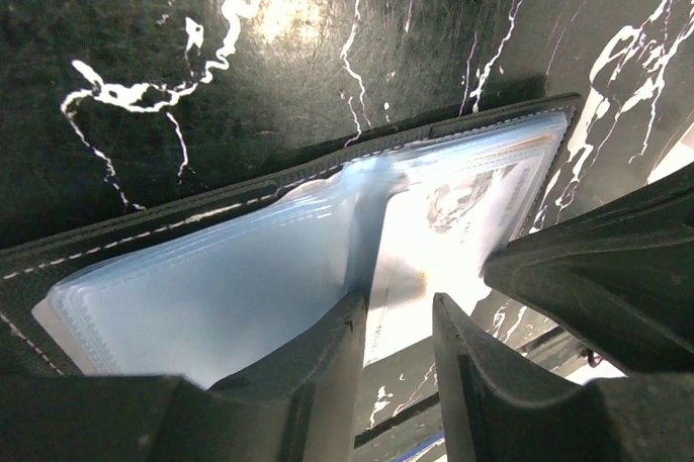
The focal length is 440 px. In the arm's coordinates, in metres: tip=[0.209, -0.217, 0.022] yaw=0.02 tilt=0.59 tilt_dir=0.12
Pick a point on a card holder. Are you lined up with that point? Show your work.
Card holder: at (176, 288)
Going straight down, the gripper lands at: (395, 297)
Error right in the picture ≈ -0.057 m
Error up in the picture ≈ 0.041 m
Picture right, in the arm's axes = (cos(yaw), sin(yaw)) = (cos(0.02), sin(0.02)) = (1.000, 0.020)
Picture up, in the arm's axes = (-sin(yaw), cos(yaw)) = (-0.020, 1.000)
Move = error right × picture right + error up × picture up = -0.057 × (1.000, 0.020) + 0.041 × (-0.020, 1.000) = (-0.058, 0.040) m
New position = tip + move = (0.209, -0.217) + (-0.058, 0.040) = (0.151, -0.177) m
Distance to move = √((-0.058)² + 0.040²) = 0.070 m
Lined up (within 0.02 m)? 0.070 ≥ 0.02, so no
